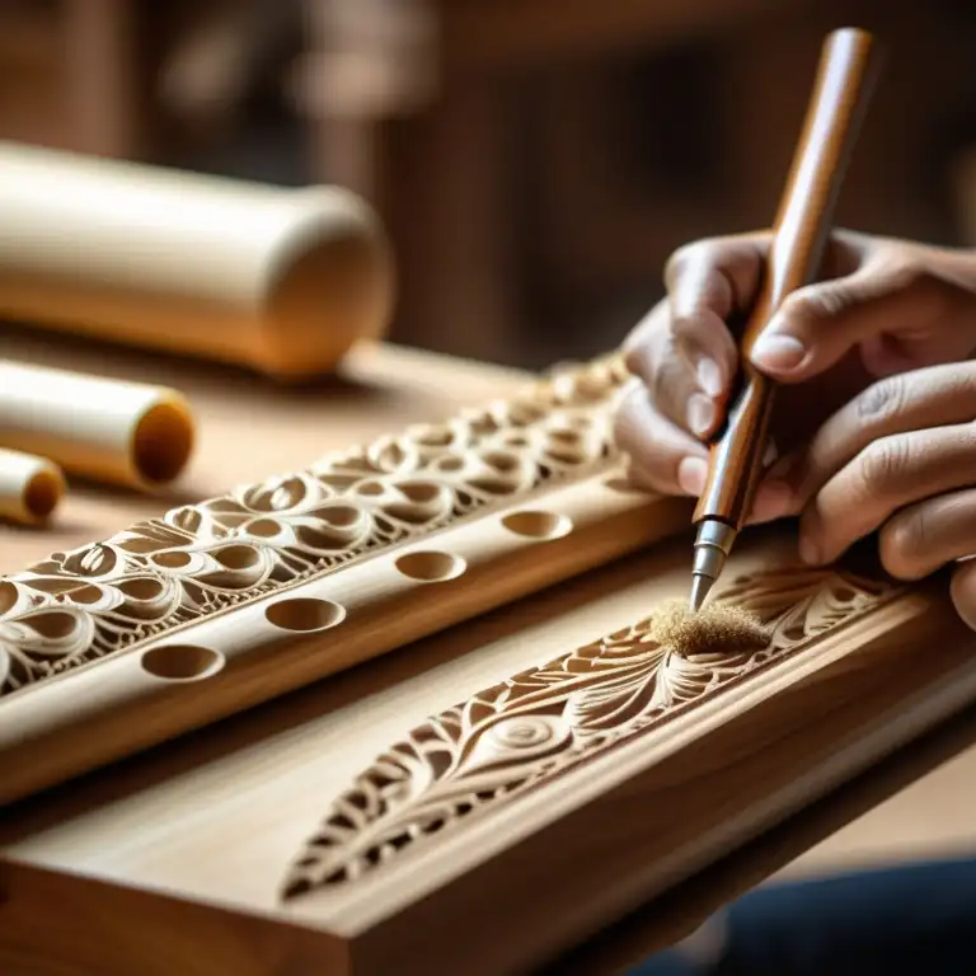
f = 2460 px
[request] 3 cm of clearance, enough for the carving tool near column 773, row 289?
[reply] Yes
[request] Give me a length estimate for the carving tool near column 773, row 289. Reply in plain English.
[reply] close to 16.5 cm
